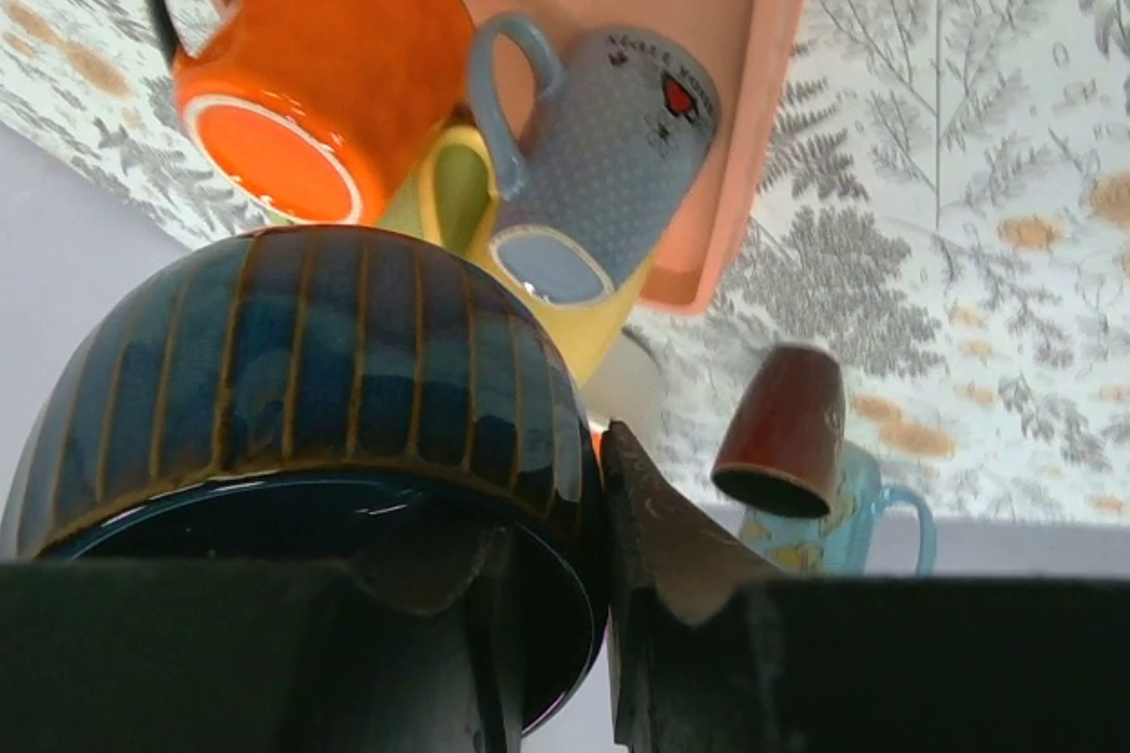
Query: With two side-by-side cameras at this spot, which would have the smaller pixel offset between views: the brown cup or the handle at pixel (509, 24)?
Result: the brown cup
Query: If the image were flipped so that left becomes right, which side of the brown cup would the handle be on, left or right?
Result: right
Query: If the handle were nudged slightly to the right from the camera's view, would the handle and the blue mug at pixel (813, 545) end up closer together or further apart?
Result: closer together
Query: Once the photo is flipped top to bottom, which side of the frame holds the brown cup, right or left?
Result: right
